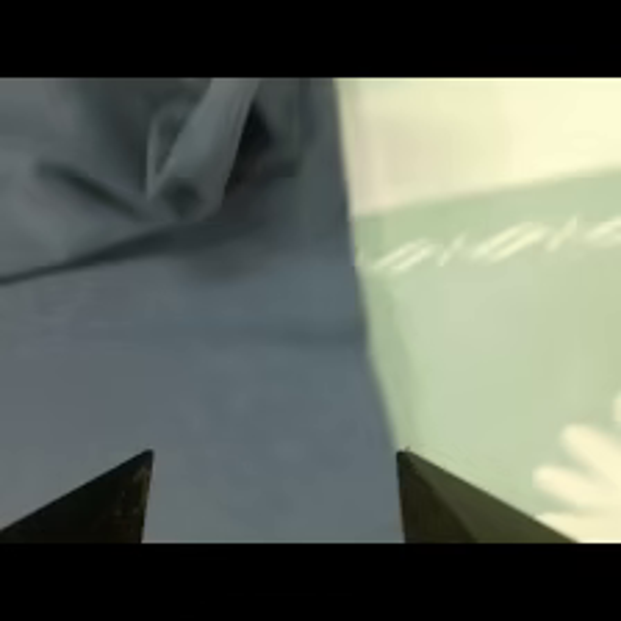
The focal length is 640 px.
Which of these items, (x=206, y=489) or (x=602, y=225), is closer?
(x=602, y=225)

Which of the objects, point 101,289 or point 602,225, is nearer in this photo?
point 602,225

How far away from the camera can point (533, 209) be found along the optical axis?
0.213 m

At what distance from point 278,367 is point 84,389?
4.47 inches

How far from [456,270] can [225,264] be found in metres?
0.094

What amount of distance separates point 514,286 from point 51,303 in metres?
0.215

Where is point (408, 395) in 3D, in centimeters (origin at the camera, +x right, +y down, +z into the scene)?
(5.6, 2.0, 25.6)

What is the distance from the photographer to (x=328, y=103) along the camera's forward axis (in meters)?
0.226

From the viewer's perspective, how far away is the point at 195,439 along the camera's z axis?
311 mm

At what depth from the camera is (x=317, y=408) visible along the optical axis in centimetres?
27.6

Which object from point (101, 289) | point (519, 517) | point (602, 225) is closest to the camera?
point (519, 517)

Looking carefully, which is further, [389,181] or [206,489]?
[206,489]

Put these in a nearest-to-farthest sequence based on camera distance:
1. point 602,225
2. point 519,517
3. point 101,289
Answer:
point 519,517 → point 602,225 → point 101,289

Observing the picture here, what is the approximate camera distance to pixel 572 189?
20.7 cm

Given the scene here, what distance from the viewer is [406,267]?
0.780 feet

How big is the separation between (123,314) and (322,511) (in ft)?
0.431

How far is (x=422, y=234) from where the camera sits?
23.1 cm

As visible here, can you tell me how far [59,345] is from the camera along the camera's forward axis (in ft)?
1.064

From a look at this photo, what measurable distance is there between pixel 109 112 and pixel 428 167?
0.424 ft

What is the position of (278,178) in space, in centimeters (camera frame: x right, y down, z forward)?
(0.3, -6.4, 24.4)

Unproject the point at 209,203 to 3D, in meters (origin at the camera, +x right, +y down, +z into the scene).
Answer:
(-0.025, -0.057, 0.258)

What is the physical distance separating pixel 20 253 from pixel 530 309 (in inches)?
9.03

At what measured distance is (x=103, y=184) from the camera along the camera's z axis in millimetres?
273
